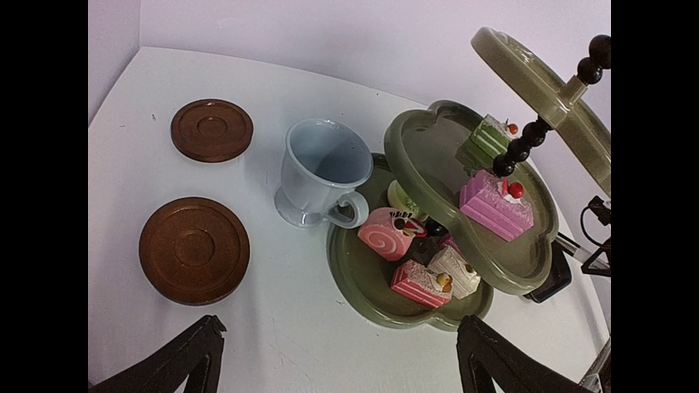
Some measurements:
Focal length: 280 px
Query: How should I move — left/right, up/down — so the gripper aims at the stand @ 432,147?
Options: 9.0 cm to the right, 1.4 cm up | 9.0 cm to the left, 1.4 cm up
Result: 9.0 cm to the right, 1.4 cm up
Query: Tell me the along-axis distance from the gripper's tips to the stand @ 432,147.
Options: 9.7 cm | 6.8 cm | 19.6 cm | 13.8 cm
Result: 19.6 cm
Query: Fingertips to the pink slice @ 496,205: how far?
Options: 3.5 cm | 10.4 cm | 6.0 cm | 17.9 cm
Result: 17.9 cm
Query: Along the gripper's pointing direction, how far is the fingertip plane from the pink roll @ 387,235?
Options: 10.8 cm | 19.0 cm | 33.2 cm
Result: 19.0 cm
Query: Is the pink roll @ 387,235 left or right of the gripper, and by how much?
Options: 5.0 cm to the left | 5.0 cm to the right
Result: 5.0 cm to the right
